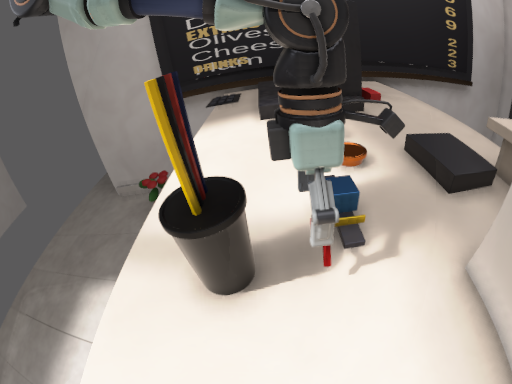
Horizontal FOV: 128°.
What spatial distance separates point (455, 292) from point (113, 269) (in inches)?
74.07

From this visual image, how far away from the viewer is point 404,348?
0.188m

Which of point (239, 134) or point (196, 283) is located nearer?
point (196, 283)

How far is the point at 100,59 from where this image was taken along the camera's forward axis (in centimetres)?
148.4

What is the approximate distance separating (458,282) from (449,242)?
83 millimetres

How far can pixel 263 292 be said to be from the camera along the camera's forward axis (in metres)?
0.298

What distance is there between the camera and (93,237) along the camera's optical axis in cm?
177.6

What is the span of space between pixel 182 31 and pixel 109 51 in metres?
0.733

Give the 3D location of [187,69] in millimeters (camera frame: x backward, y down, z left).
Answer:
(-1550, -947, 530)

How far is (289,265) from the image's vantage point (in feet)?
1.080

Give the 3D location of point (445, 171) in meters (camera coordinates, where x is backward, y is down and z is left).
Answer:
(-0.385, -0.045, -0.418)

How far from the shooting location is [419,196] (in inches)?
15.61

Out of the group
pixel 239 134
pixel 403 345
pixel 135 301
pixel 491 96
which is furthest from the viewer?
pixel 491 96

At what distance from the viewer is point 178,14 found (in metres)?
0.157

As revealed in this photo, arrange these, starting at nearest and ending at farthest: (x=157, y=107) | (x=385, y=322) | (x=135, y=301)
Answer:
(x=157, y=107), (x=385, y=322), (x=135, y=301)

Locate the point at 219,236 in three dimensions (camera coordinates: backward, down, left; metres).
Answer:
(-0.230, 0.045, 0.037)

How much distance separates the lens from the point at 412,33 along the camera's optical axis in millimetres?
1268

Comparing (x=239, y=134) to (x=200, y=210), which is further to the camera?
(x=239, y=134)

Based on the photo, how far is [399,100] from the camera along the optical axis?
0.993 metres

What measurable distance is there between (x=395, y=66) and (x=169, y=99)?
6.692 feet

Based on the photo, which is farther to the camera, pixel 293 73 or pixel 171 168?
pixel 171 168

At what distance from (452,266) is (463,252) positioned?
4.5 cm

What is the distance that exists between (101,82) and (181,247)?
218.9 cm
